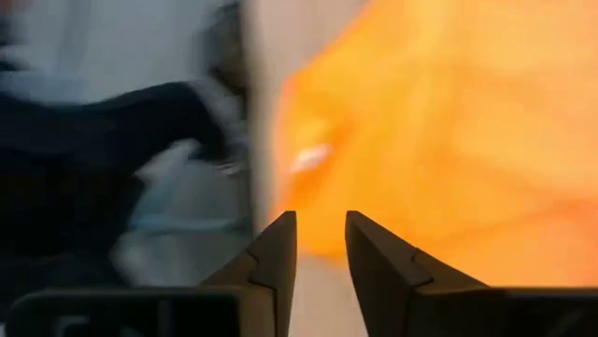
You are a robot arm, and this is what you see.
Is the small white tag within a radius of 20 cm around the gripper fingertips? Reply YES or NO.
YES
